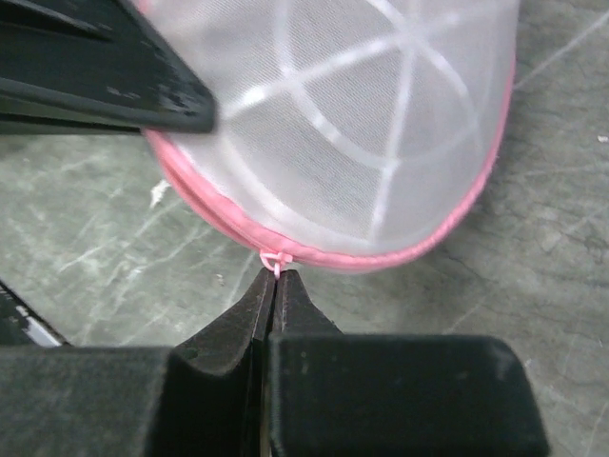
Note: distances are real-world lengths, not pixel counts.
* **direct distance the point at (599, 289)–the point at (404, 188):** 11.8 centimetres
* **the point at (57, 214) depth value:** 28.8 centimetres
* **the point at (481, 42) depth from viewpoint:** 14.9 centimetres
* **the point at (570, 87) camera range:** 21.3 centimetres
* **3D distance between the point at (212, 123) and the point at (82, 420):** 11.0 centimetres
